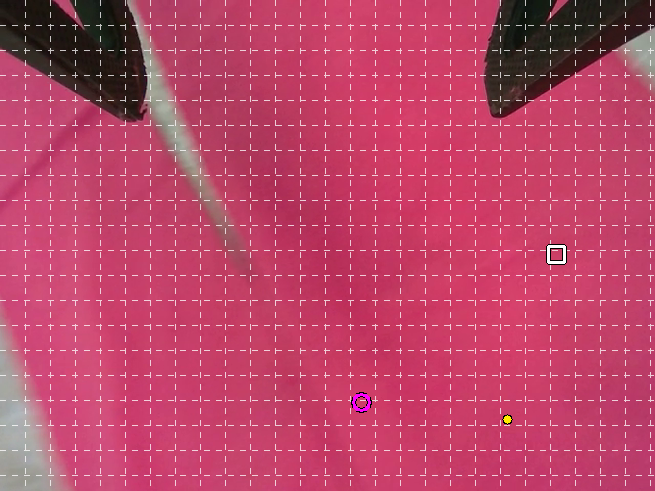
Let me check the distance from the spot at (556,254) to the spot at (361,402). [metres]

0.128

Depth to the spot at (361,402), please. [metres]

0.225

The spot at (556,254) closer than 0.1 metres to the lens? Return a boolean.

False

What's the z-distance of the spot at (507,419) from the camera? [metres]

0.198

